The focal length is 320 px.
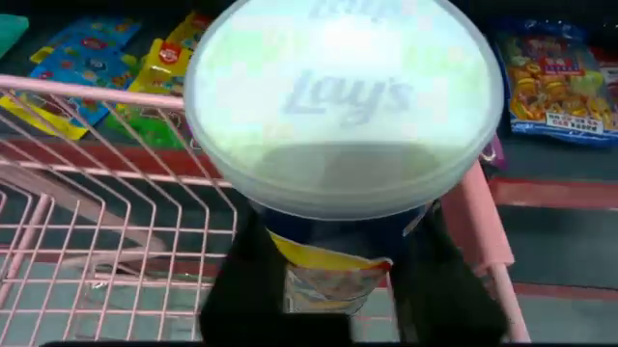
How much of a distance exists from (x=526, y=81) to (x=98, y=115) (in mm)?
607

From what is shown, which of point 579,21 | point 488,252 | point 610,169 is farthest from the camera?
point 579,21

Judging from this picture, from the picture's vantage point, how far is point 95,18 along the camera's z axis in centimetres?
52.2

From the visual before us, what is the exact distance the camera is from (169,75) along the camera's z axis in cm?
45.6

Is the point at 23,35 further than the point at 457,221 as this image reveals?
Yes

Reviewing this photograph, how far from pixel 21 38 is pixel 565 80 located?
0.843 meters

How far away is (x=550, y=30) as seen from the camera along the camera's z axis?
19.66 inches

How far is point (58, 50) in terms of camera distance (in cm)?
47.8

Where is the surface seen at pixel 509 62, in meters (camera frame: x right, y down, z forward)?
(0.301, -0.174, 0.461)

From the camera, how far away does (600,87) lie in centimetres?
44.7

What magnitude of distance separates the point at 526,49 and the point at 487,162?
0.218 meters

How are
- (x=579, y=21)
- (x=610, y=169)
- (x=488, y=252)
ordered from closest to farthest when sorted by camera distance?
(x=488, y=252)
(x=610, y=169)
(x=579, y=21)

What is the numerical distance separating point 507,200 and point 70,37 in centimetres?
69.6

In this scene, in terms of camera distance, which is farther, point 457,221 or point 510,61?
point 510,61

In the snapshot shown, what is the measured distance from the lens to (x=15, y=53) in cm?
49.8

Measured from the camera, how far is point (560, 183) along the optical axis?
0.400 m

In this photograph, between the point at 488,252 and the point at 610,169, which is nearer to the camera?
the point at 488,252

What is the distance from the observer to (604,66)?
0.494m

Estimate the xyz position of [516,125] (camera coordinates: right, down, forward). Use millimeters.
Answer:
(278, -71, 412)

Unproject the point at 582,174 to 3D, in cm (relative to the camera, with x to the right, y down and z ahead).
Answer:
(35.9, -0.6, 40.5)

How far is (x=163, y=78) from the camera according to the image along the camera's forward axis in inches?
17.90

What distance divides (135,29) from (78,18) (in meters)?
0.103

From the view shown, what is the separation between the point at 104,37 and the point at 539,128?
0.656 meters
